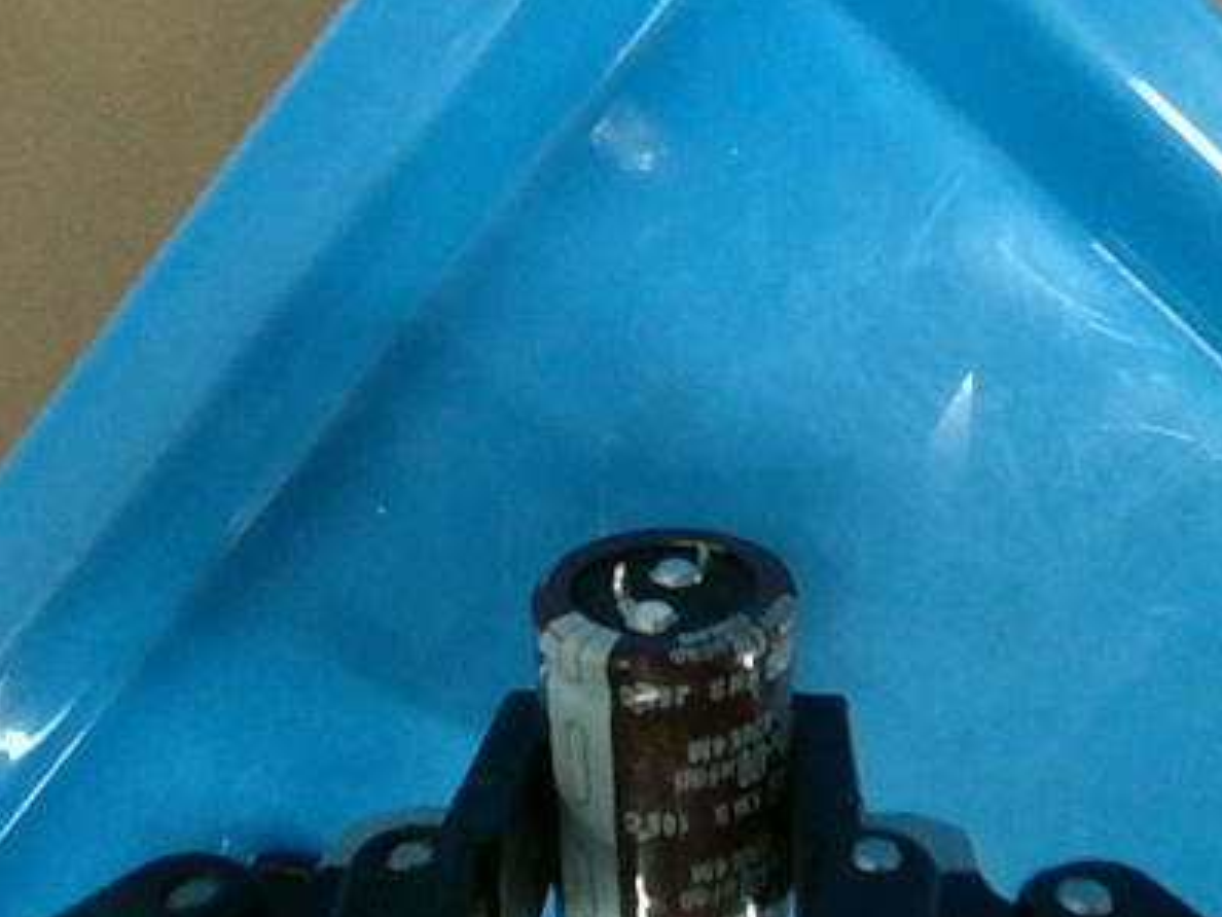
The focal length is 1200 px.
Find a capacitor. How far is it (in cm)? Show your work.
Position in the image: (665, 625)
Edges: (553, 761), (788, 761)
Span in pixels = 788 - 553 = 235 px
Physical span ≈ 2.7 cm
Distance from the camera = focal length · physical span / span in pixels = 1200 · 2.7 / 235 = 13.8 cm
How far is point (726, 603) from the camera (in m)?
0.138
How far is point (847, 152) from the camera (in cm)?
15.3
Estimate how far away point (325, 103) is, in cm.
12.2
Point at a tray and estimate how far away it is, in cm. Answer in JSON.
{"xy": [769, 168], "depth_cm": 15.3}
